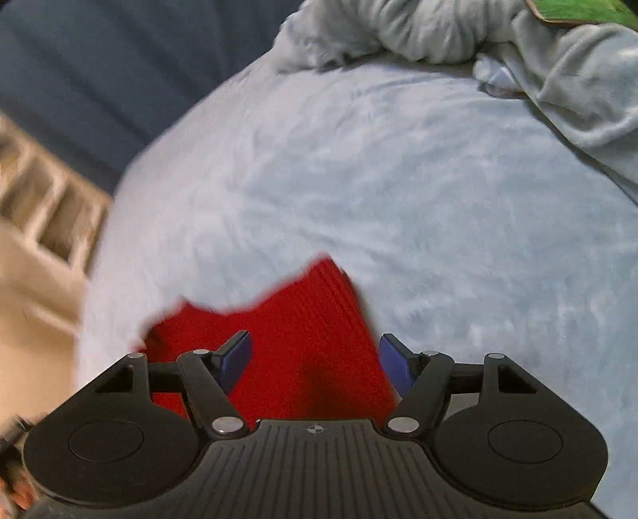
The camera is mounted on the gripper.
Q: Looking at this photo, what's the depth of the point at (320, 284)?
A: approx. 28.7 cm
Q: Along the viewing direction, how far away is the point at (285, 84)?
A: approx. 67.7 cm
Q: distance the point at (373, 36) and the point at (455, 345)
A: approx. 57.8 cm
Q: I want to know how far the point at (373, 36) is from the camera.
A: approx. 45.4 cm
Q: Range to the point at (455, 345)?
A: approx. 21.9 cm
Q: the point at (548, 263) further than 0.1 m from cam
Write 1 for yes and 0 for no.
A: 1
